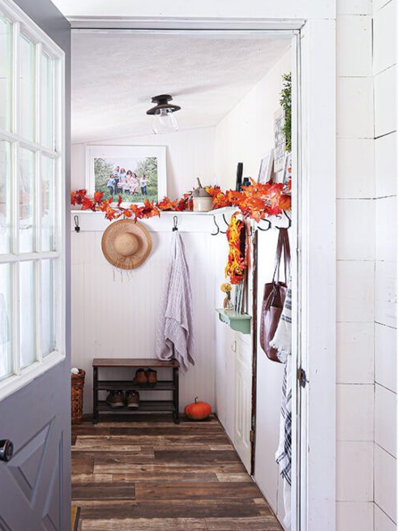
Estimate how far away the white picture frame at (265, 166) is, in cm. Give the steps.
Edge pixels: (270, 150), (266, 182)
Physical size ~ 18.0 cm
Apparent size = sqrt((270 - 266)**2 + (182 - 150)**2) = 32 px
Focal length ~ 610 px
Distance from the camera = focal length * physical size / apparent size = 610 * 18.0 / 32 = 343.1 cm
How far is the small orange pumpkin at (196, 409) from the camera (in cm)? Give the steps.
Edge pixels: (184, 409), (211, 409)
Physical size ~ 22.9 cm
Apparent size = 211 - 184 = 27 px
Distance from the camera = focal length * physical size / apparent size = 610 * 22.9 / 27 = 517.4 cm
